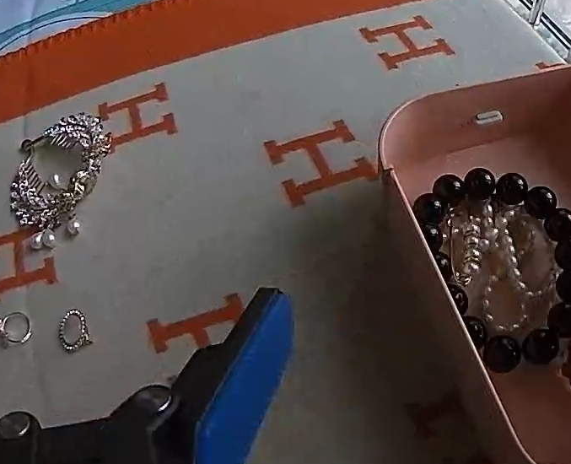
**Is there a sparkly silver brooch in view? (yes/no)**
Yes

